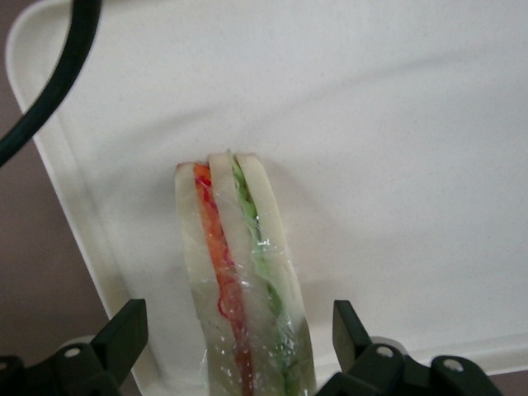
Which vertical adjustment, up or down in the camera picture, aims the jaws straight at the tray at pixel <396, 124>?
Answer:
up
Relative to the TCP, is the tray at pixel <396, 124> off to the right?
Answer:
yes
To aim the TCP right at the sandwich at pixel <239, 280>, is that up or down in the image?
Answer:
up
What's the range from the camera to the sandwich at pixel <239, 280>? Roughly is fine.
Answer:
0.14 meters
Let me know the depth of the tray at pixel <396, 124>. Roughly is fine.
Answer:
0.17 meters
